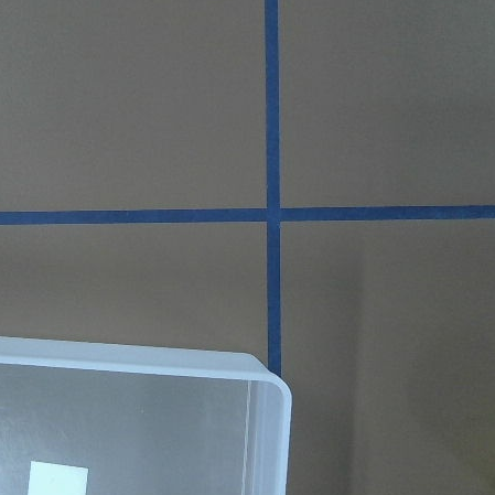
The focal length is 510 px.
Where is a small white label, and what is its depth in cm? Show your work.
Location: (56, 484)
Edge pixels: (29, 483), (86, 491)
Apparent span = sqrt((86 - 29)**2 + (491 - 483)**2) = 58 px
Real span ~ 4.5 cm
Depth = focal length * real span / apparent span = 510 * 4.5 / 58 = 39.6 cm
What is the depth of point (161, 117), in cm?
39.1
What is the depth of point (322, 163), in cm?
38.3
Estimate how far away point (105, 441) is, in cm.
39.5
